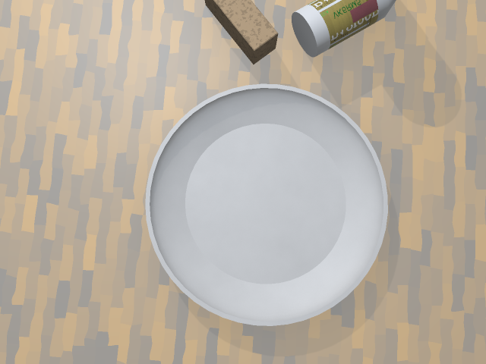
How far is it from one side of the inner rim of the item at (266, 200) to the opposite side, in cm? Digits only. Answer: 23
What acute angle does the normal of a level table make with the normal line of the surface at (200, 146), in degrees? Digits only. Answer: 20
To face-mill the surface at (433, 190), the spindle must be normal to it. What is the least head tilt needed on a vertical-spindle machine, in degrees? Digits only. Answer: 0
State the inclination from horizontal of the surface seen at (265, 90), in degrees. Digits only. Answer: 44
